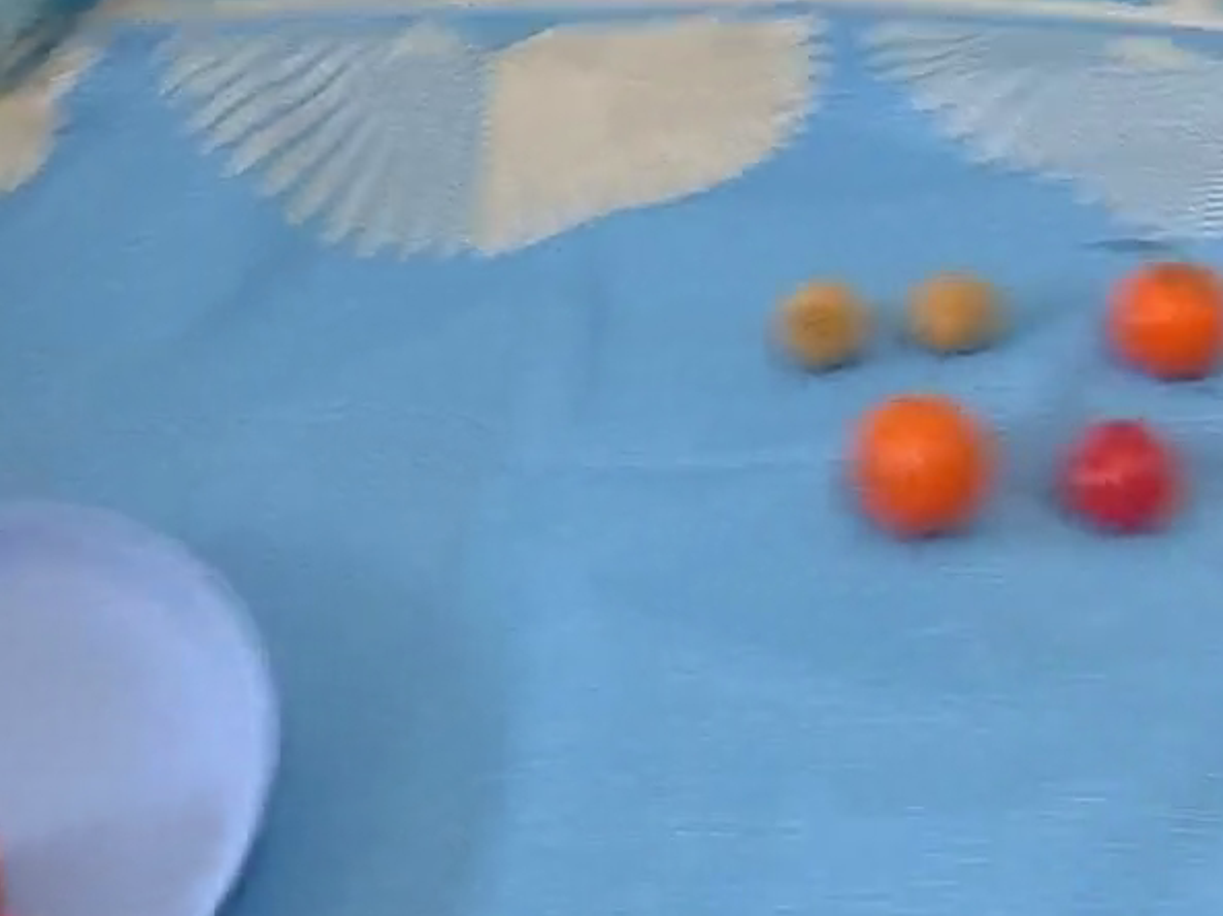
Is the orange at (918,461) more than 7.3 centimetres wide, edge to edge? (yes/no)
No.
